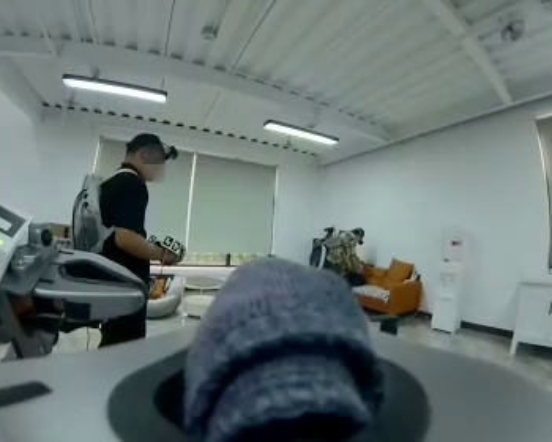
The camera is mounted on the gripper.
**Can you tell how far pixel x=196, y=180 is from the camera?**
Estimated at 420.2 cm.

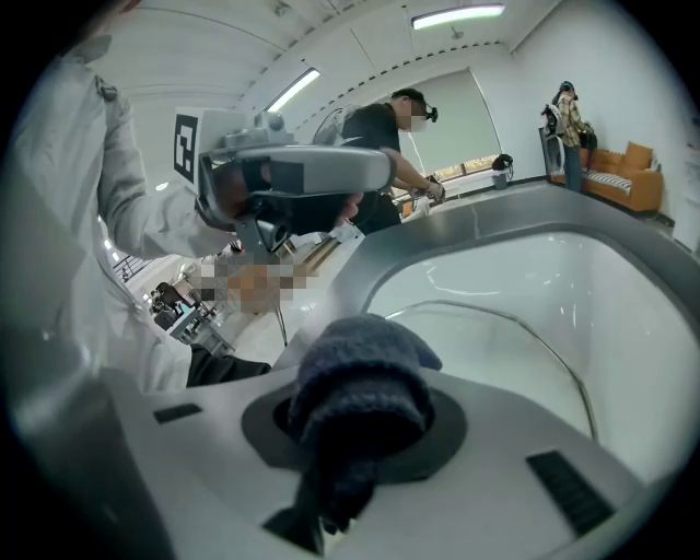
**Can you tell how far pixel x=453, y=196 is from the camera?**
Estimated at 258.2 cm.

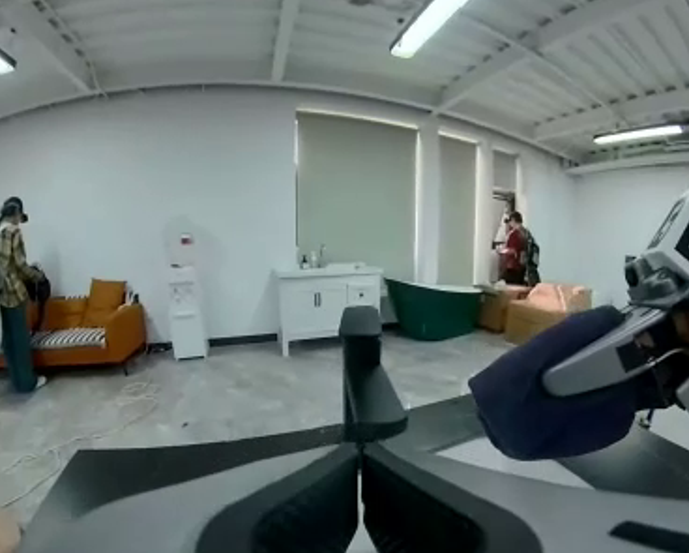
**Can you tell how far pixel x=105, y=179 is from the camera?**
Estimated at 226.9 cm.

